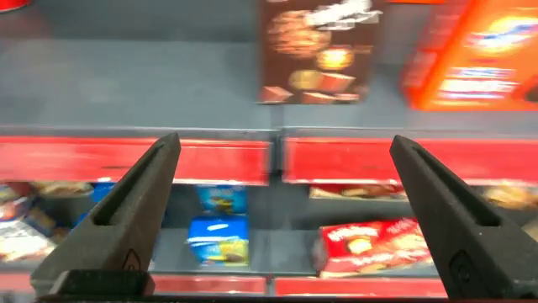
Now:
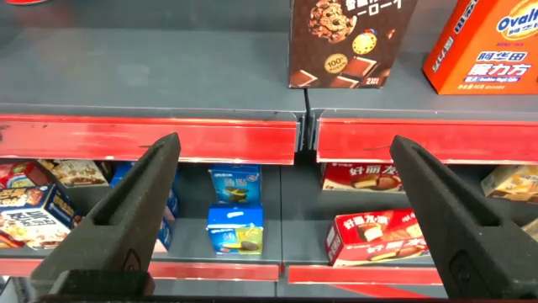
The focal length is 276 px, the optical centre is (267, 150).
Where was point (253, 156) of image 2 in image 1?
[226, 177]
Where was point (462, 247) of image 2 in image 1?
on the gripper
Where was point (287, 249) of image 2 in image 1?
[275, 260]
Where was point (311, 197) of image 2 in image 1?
[299, 205]
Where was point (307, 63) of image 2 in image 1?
[277, 79]
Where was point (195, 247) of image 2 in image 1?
[178, 259]
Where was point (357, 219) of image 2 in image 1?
[342, 230]
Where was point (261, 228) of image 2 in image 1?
[245, 240]
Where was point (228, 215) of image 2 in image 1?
[210, 228]
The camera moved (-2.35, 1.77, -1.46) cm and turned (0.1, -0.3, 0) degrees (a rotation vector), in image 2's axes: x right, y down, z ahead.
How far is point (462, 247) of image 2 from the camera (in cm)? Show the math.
Same point in image 1: it moves with the camera, so can't triangulate
Estimated depth: about 7.8 cm
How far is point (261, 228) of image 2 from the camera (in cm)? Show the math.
Same point in image 1: (245, 240)
Lens distortion: small
Without the rotation = (245, 240) rotated by (-0.1, 0.3, 0) degrees = (246, 240)
Shift in x = 246 - 261 = -15 px
Pixels from centre = 246 - 267 = -21 px
Depth = (focal length * move right - pixels from centre * move ahead) / shift = (276 * (-2.35) - (-21) * (-1.46)) / (-15) = (-648.6 - 30.66) / (-15) = -679.26 / (-15) = 45.3 cm
